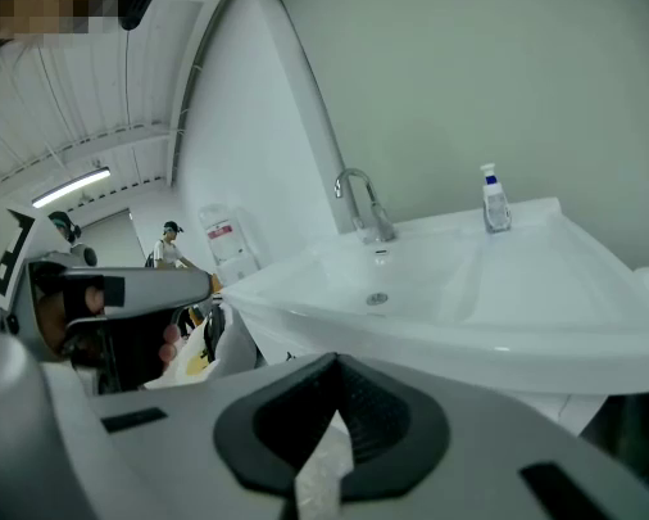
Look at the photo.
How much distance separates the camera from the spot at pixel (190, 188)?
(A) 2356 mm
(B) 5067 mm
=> A
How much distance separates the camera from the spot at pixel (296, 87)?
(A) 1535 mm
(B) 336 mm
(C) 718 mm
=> C
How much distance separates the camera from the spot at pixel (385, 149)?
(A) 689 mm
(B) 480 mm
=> A
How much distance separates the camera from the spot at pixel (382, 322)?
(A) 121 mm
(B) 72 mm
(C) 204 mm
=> C
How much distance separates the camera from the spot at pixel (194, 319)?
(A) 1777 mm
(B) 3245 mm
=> A
